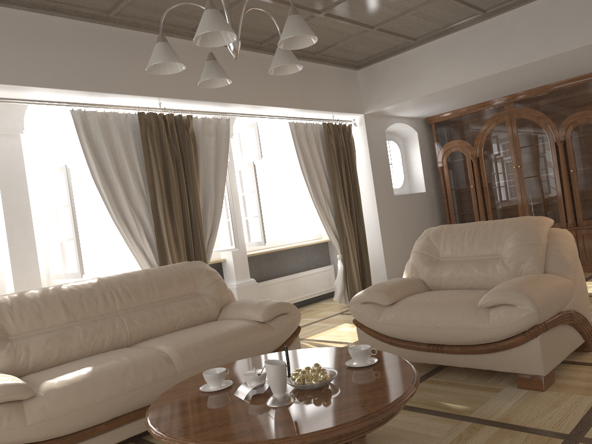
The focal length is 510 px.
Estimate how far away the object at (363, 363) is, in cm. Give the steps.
Edge pixels: (345, 364), (377, 360)
Physical size ~ 15.1 cm
Size in pixels = sqrt((377 - 345)**2 + (364 - 360)**2) = 32 px
Distance from the camera = focal length * physical size / size in pixels = 510 * 15.1 / 32 = 240.7 cm
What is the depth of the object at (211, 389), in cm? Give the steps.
Edge pixels: (199, 389), (232, 382)
Physical size ~ 15.4 cm
Size in pixels = sqrt((232 - 199)**2 + (389 - 382)**2) = 34 px
Distance from the camera = focal length * physical size / size in pixels = 510 * 15.4 / 34 = 231.0 cm
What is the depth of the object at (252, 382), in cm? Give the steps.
Edge pixels: (264, 364), (241, 399)
Physical size ~ 17.8 cm
Size in pixels = sqrt((264 - 241)**2 + (399 - 364)**2) = 42 px
Distance from the camera = focal length * physical size / size in pixels = 510 * 17.8 / 42 = 216.1 cm
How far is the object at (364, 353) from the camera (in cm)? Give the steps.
Edge pixels: (348, 352), (376, 352)
Physical size ~ 12.8 cm
Size in pixels = 376 - 348 = 28 px
Distance from the camera = focal length * physical size / size in pixels = 510 * 12.8 / 28 = 233.1 cm
